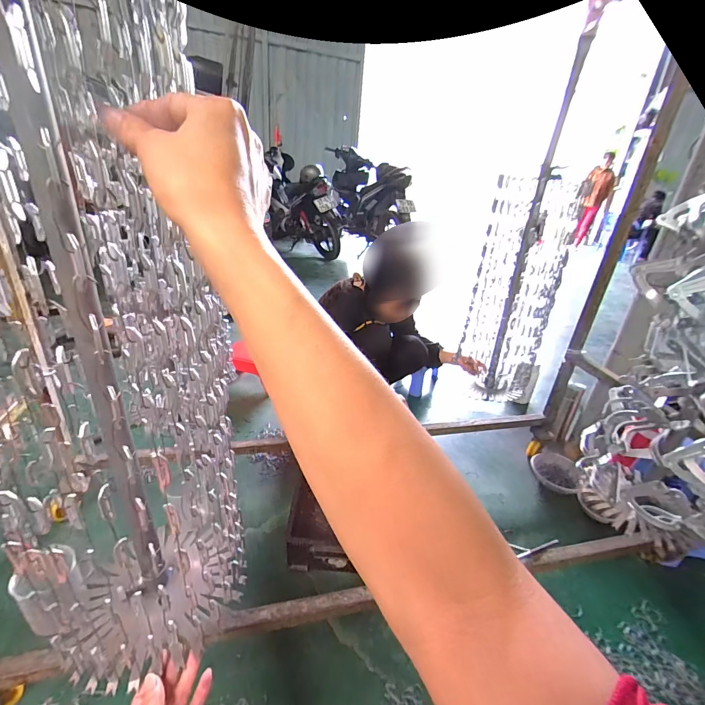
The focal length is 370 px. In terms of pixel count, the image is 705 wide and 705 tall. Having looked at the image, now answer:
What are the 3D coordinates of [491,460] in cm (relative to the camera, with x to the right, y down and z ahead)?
(53.4, 41.5, 140.4)

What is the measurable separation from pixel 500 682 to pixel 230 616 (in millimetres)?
663

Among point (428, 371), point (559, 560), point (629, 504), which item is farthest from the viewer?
point (428, 371)

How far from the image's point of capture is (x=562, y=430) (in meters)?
1.438

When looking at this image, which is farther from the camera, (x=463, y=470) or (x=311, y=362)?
(x=463, y=470)

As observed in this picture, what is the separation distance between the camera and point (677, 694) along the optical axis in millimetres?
760

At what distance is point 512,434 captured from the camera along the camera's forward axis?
135.6 centimetres

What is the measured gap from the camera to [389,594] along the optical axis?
18.3 cm

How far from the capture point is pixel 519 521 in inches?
44.35

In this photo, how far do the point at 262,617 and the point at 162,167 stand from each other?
0.736 meters

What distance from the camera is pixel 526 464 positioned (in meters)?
1.301

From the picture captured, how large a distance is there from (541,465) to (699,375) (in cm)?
83.1

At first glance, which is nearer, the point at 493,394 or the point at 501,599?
the point at 501,599

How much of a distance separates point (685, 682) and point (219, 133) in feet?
4.139

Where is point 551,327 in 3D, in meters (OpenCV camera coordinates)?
(1.168, -0.146, 2.154)

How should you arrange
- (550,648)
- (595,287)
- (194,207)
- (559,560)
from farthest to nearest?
1. (595,287)
2. (559,560)
3. (194,207)
4. (550,648)

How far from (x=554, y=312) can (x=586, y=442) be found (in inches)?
65.20

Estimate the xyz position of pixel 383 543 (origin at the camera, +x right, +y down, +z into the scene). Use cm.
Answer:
(1.5, 9.3, 17.8)

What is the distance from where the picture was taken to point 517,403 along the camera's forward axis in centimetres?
167.5

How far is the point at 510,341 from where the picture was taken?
1.044 meters

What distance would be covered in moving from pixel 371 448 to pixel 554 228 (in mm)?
1071

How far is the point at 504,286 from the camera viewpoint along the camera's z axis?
1053 mm
